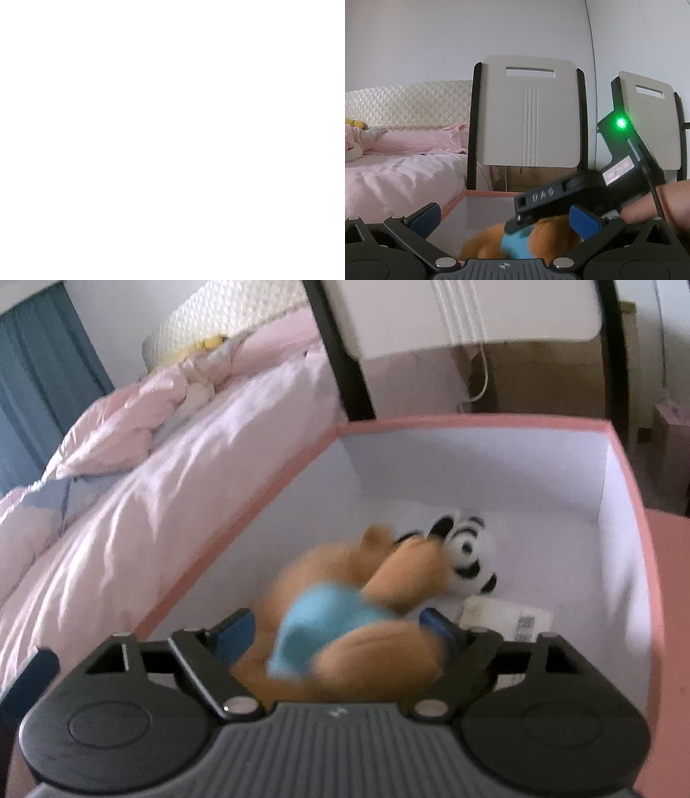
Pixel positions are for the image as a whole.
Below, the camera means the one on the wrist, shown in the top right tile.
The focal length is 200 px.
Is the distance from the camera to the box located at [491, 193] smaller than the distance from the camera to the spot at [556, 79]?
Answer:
yes
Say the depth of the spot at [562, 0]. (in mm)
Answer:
Looks like 1463 mm.
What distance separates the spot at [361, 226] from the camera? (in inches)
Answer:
Its depth is about 2.6 in.
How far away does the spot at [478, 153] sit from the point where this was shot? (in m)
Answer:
Maybe 0.537 m.
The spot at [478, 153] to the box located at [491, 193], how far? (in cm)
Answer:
Best guess: 12.0 cm.
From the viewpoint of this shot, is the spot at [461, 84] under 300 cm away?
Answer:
yes
